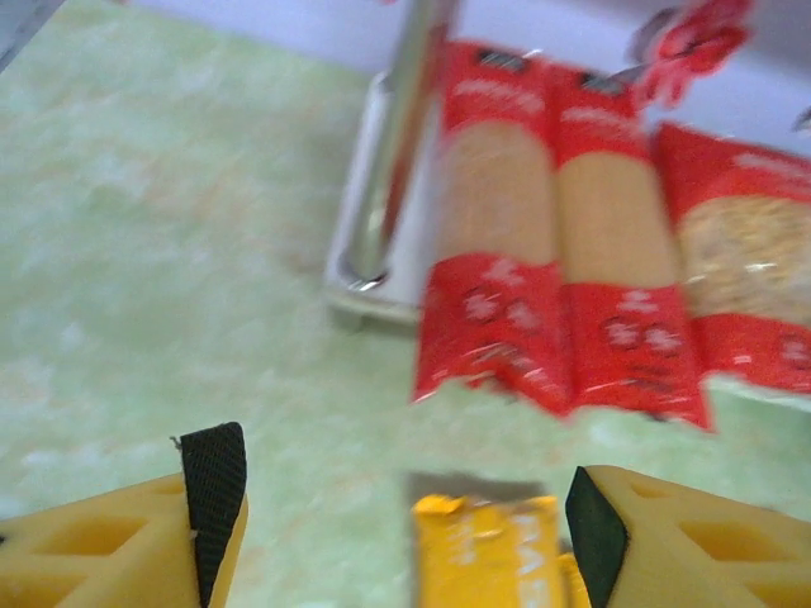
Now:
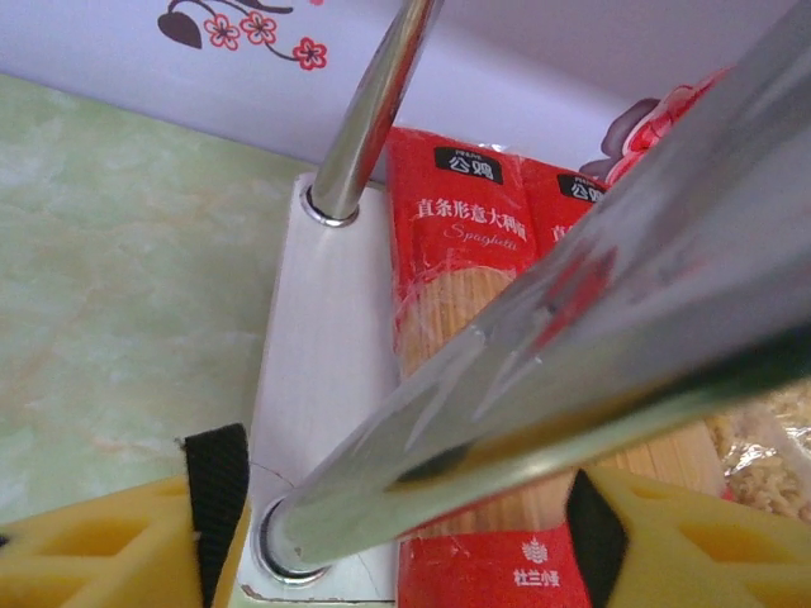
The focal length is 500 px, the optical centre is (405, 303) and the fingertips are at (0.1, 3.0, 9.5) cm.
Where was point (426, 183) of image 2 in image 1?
[464, 72]
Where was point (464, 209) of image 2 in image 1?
[490, 89]
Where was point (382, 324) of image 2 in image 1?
[432, 165]
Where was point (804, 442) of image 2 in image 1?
[765, 277]
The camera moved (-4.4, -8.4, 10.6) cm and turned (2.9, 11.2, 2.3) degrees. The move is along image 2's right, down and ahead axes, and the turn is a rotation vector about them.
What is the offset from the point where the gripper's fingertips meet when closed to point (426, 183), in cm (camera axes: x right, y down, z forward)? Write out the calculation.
Match in image 1: (464, 72)
Lens distortion: small
Without the rotation = (464, 72) rotated by (-2.9, -11.2, -2.3) degrees = (357, 102)
Parallax in y = 102 - 183 = -81 px
Pixels from centre = 102 - 303 = -201 px
Depth = (focal length × move down - pixels from centre × move ahead) / parallax = (500 × (-8.4) - (-201) × 10.6) / (-81) = (-4200 - (-2130.6)) / (-81) = -2069.4 / (-81) = 25.5 cm
Right of the camera = (x - centre x) × depth / focal length = (426 - 405) × 25.5 / 500 = 1.1 cm
Down from the camera = (y - centre y) × depth / focal length = (183 - 303) × 25.5 / 500 = -6.1 cm
Offset = (right, down, depth) - fingertips = (1.1, -6.1, 25.5) - (0.1, 3.0, 9.5) = (1.0, -9.1, 16.0) cm
Between the fingers? no
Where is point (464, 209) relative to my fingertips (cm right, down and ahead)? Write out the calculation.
Match in image 1: (490, 89)
Lens distortion: small
Without the rotation = (490, 89) rotated by (-2.9, -11.2, -2.3) degrees = (383, 120)
Parallax in y = 120 - 209 = -89 px
Pixels from centre = 120 - 303 = -183 px
Depth = (focal length × move down - pixels from centre × move ahead) / parallax = (500 × (-8.4) - (-183) × 10.6) / (-89) = (-4200 - (-1939.8)) / (-89) = -2260.2 / (-89) = 25.4 cm
Right of the camera = (x - centre x) × depth / focal length = (464 - 405) × 25.4 / 500 = 3.0 cm
Down from the camera = (y - centre y) × depth / focal length = (209 - 303) × 25.4 / 500 = -4.8 cm
Offset = (right, down, depth) - fingertips = (3.0, -4.8, 25.4) - (0.1, 3.0, 9.5) = (2.9, -7.8, 15.9) cm
Between the fingers? no
